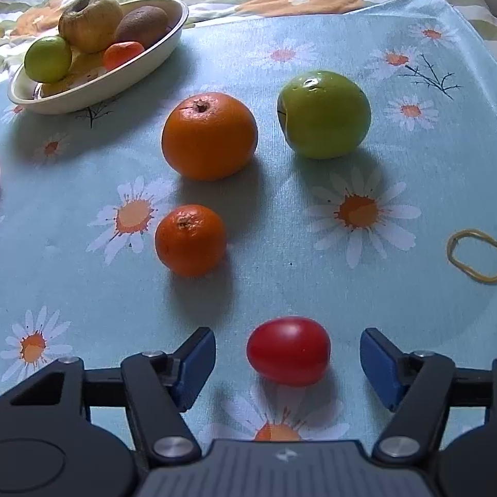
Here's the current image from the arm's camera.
Were the green apple and the oval red tomato located at (288, 350) placed side by side, the wider one would be the green apple.
From the camera's view, relative to the medium orange located at (209, 135), the oval red tomato located at (288, 350) is on the right.
Horizontal move in the image needed to bring the medium orange located at (209, 135) to the green apple: right.
the depth move for the medium orange located at (209, 135) to reach the oval red tomato located at (288, 350), relative to the camera, is closer
In this shot, the vertical image direction of the medium orange located at (209, 135) with respect to the oval red tomato located at (288, 350) is up.
Looking at the image, the green apple is positioned relative to the oval red tomato located at (288, 350) in this vertical direction: up.
